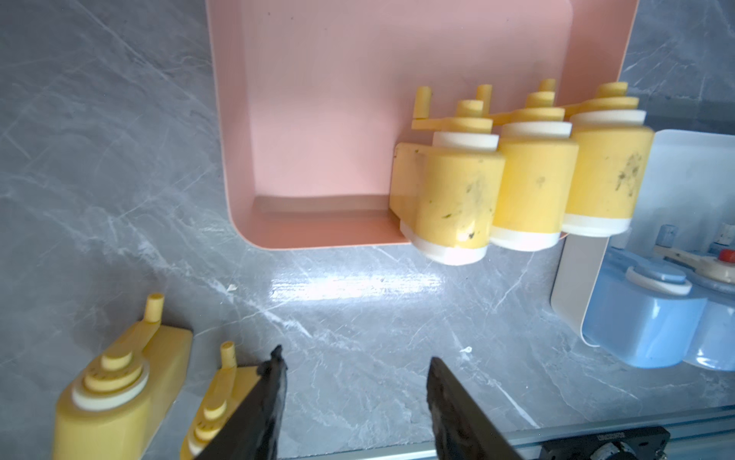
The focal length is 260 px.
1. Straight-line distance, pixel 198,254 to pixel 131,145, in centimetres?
~8.6 centimetres
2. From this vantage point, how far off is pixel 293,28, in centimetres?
~17.8 centimetres
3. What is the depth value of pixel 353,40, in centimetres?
~18.5 centimetres
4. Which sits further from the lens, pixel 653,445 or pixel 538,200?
pixel 653,445
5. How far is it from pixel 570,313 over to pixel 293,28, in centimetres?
~33.5 centimetres
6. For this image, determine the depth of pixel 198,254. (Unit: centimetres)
~21.1 centimetres
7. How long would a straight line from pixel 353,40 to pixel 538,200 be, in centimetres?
~15.9 centimetres
